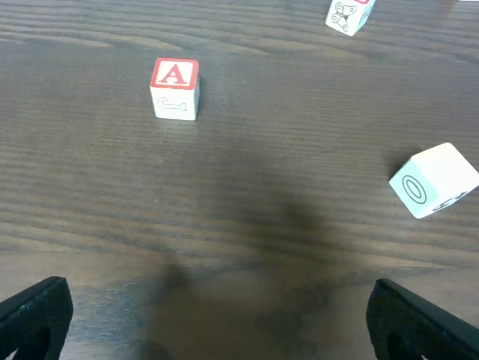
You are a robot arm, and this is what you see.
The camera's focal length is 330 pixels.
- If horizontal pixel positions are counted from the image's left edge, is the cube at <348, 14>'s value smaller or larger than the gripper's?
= larger
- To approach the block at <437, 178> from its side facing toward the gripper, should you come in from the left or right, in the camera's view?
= left
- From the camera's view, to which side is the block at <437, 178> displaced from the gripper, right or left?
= right
